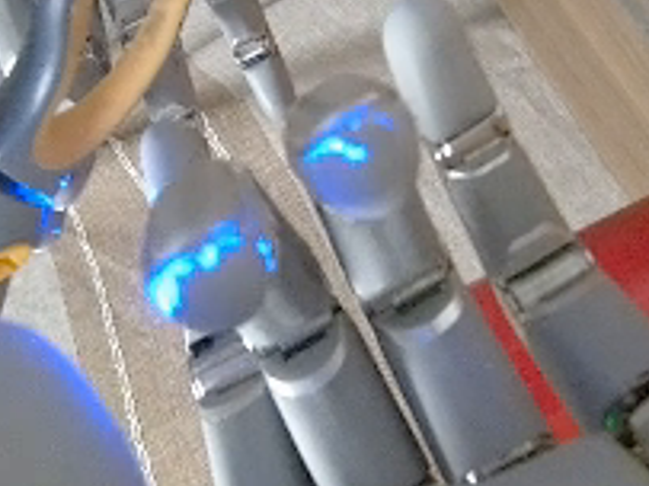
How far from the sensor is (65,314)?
0.859m

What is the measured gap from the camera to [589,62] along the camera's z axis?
518 millimetres

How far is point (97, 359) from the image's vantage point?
806mm

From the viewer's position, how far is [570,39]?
535mm

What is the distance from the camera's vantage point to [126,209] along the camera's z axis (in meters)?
0.881

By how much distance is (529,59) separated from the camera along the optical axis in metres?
0.709

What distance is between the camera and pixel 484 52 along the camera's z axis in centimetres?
73.8

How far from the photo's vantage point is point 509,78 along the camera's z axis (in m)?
0.711
